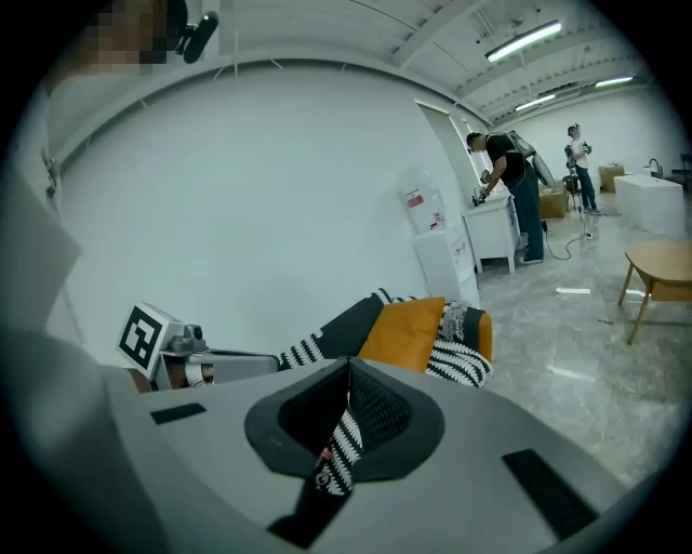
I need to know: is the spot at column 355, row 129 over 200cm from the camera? nope
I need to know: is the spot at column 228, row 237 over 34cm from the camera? yep
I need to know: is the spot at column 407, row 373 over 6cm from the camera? yep
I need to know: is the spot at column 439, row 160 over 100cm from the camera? yep
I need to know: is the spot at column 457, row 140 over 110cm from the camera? yep
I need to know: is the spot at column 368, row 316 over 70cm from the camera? yep
